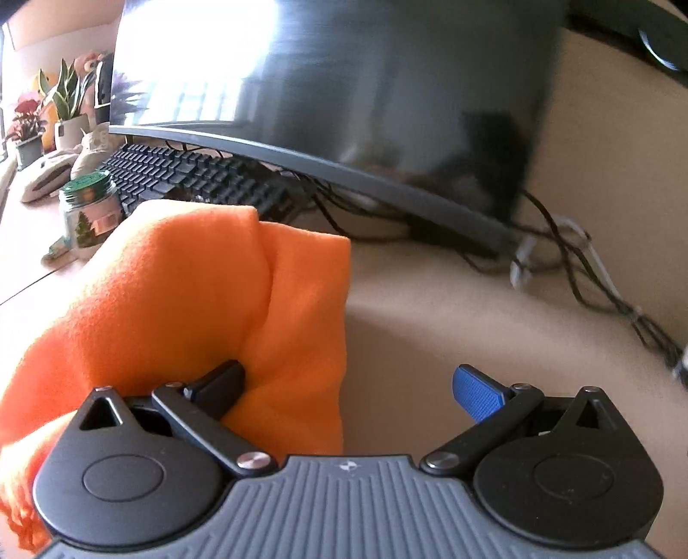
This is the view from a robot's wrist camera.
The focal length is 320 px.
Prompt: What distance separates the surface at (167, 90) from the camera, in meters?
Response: 0.308 m

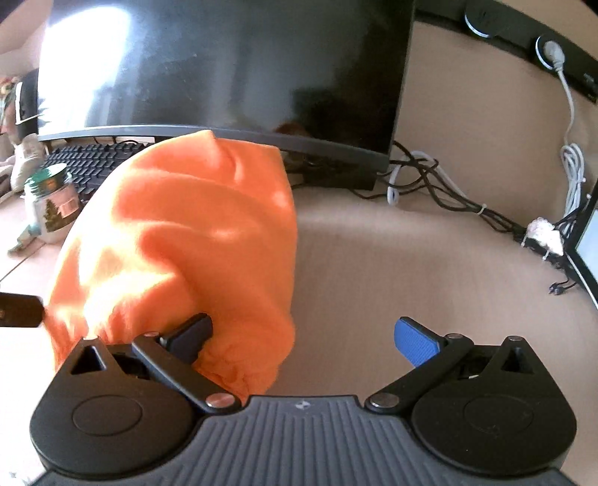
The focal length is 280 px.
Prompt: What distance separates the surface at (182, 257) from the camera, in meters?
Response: 0.125 m

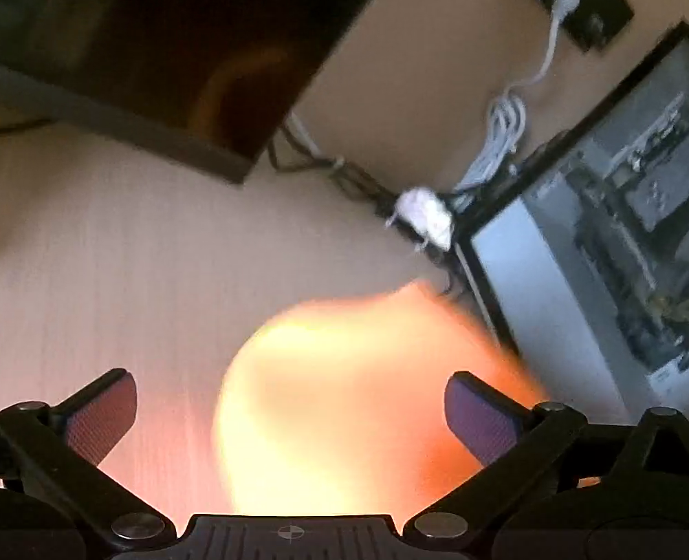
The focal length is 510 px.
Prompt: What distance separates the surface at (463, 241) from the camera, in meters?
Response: 0.622 m

